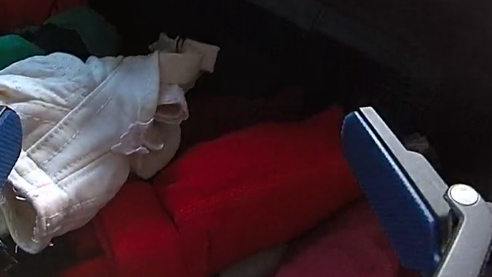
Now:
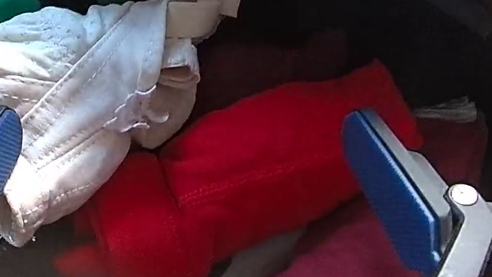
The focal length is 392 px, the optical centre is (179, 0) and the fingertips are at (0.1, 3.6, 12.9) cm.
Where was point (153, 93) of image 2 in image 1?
[150, 126]
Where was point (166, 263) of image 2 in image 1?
[165, 273]
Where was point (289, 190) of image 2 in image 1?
[270, 207]
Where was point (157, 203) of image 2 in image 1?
[155, 220]
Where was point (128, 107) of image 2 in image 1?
[130, 135]
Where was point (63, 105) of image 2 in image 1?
[78, 128]
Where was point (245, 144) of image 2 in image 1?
[230, 168]
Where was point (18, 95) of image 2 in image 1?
[38, 117]
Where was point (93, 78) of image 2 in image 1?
[102, 109]
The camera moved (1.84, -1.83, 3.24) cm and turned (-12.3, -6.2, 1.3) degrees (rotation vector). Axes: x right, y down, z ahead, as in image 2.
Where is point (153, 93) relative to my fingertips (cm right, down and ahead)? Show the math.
In image 1: (150, 126)
Lens distortion: small
Corrected for the turn = (150, 126) rotated by (12.3, 6.2, -1.3) degrees = (195, 38)
Parallax in y = 38 − 93 = -55 px
Pixels from centre = 38 − 0 = 38 px
Depth = (focal length × move down − pixels from centre × move ahead) / parallax = (392 × (-1.83) − 38 × 3.24) / (-55) = (-717.36 − 123.12) / (-55) = -840.48 / (-55) = 15.3 cm
Right of the camera = (x − centre x) × depth / focal length = (153 − 179) × 15.3 / 392 = -1.0 cm
Down from the camera = (y − centre y) × depth / focal length = (93 − 0) × 15.3 / 392 = 3.6 cm
Offset = (right, down, depth) − fingertips = (-1.0, 3.6, 15.3) − (0.1, 3.6, 12.9) = (-1.1, 0.0, 2.4) cm
Between the fingers? no
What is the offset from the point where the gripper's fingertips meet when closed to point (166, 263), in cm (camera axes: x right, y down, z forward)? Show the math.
In image 1: (165, 273)
Lens distortion: noticeable, but triangulation still works here
Corrected for the turn = (165, 273) rotated by (12.3, 6.2, -1.3) degrees = (211, 163)
Parallax in y = 163 − 263 = -100 px
Pixels from centre = 163 − 0 = 163 px
Depth = (focal length × move down − pixels from centre × move ahead) / parallax = (392 × (-1.83) − 163 × 3.24) / (-100) = (-717.36 − 528.12) / (-100) = -1245.48 / (-100) = 12.5 cm
Right of the camera ≈ -0.5 cm
Down from the camera ≈ 10.0 cm
Offset = (right, down, depth) − fingertips = (-0.5, 10.0, 12.5) − (0.1, 3.6, 12.9) = (-0.6, 6.4, -0.4) cm
Between the fingers? no
